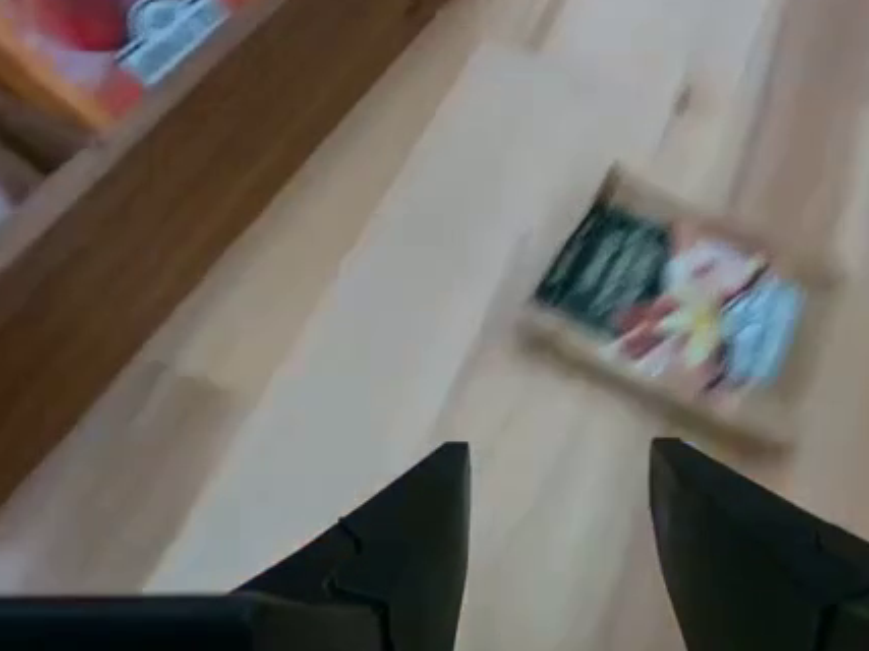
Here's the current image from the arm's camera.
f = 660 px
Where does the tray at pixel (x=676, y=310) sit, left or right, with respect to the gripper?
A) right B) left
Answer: A
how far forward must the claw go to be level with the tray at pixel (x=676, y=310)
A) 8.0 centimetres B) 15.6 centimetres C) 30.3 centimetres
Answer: A
